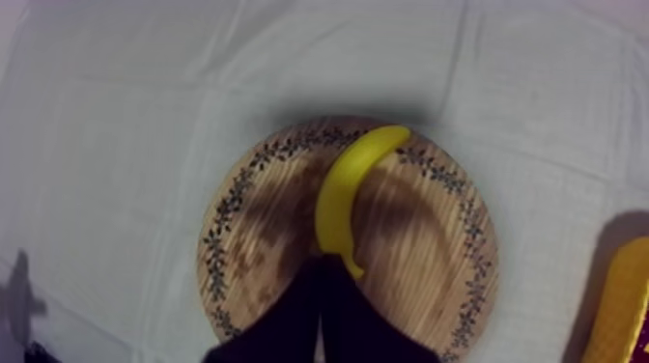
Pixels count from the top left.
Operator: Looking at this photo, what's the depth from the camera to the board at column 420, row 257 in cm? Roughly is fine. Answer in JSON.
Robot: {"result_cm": 36}
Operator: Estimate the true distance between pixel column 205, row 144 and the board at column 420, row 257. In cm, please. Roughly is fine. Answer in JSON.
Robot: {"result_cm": 26}
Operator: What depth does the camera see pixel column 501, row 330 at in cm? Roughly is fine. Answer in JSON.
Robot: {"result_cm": 34}
